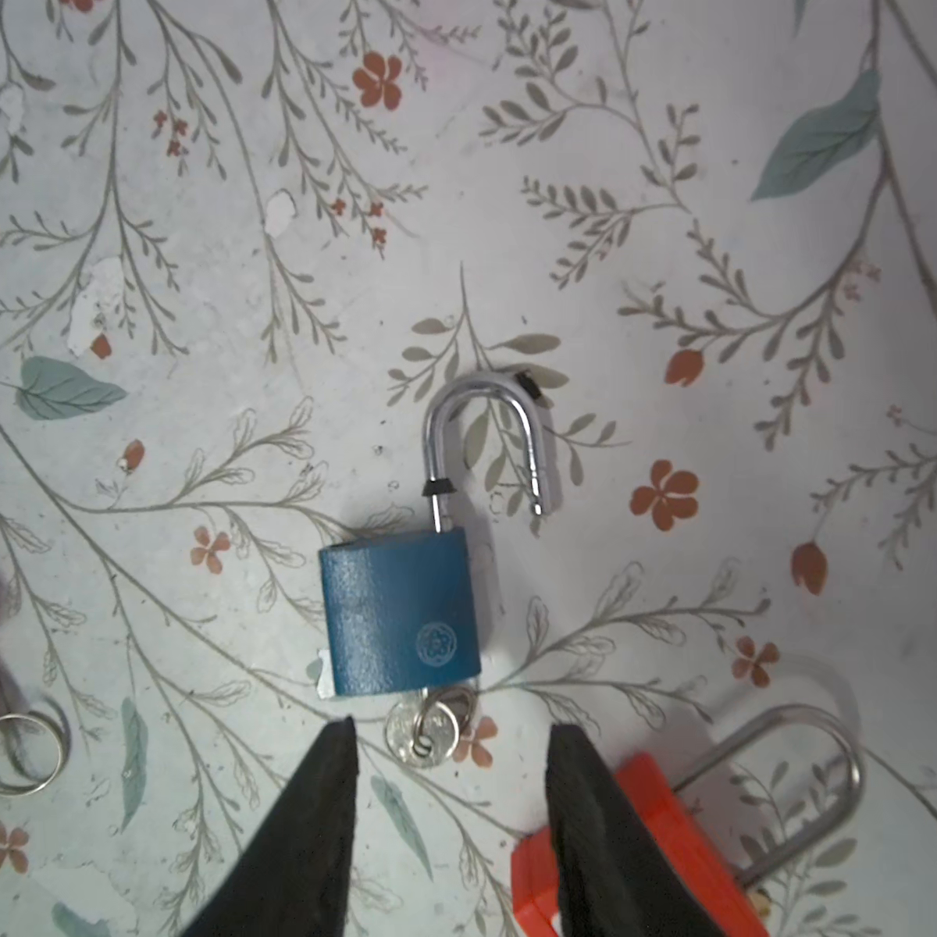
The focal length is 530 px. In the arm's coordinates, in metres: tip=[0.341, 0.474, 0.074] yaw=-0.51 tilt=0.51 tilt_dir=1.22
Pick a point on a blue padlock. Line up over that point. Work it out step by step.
Blue padlock: pixel (397, 611)
Where the gripper would land: (459, 680)
Gap right in the image: about -0.015 m
Gap up in the image: about 0.016 m
Image right, in the arm's axes = (cos(yaw), sin(yaw)) = (cos(-0.51), sin(-0.51)) = (0.873, -0.488)
Image up, in the arm's axes = (-sin(yaw), cos(yaw)) = (0.488, 0.873)
Move = gap right * image right + gap up * image up = -0.015 * (0.873, -0.488) + 0.016 * (0.488, 0.873) = (-0.005, 0.021) m
Target = tip + move = (0.341, 0.474) + (-0.005, 0.021) = (0.336, 0.495) m
Distance to move = sqrt((-0.005)^2 + 0.021^2) = 0.022 m
Lined up already (within 0.02 m)? 0.022 >= 0.02, so no
